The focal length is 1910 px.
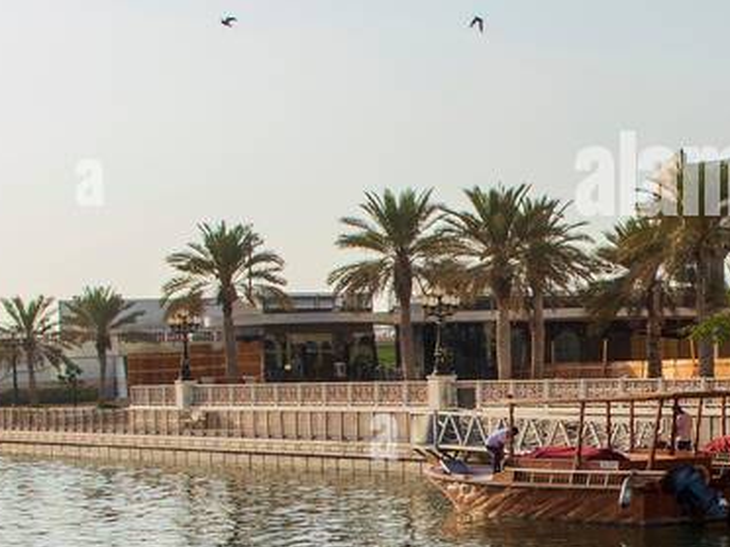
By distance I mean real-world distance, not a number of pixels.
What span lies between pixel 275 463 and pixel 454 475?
21491 millimetres

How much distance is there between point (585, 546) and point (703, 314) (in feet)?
91.6

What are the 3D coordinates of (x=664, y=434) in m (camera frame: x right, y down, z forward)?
(7.89, 4.28, 50.16)

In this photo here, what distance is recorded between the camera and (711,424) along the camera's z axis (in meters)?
49.5

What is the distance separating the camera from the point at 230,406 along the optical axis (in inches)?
2916

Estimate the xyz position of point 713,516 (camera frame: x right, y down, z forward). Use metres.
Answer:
(7.20, 5.08, 39.19)

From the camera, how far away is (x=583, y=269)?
74.6 metres

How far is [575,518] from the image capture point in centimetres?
4115

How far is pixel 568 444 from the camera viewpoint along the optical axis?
2016 inches

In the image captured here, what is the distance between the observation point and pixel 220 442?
7033cm

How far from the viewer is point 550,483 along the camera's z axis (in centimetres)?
4211

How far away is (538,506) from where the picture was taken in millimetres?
42186

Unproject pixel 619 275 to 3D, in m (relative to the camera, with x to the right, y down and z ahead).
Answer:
(10.07, 0.08, 75.62)

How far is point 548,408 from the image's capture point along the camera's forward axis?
55.0m
